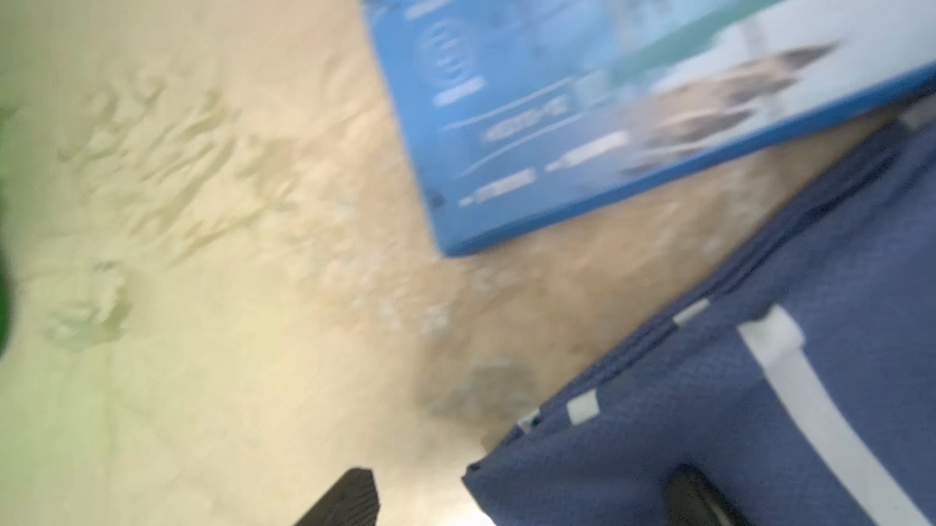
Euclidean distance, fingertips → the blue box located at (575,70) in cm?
approx. 9.0 cm
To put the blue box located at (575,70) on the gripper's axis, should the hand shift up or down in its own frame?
up
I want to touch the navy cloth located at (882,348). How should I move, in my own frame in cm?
right: 7.7 cm, up: 3.5 cm, forward: 0.8 cm
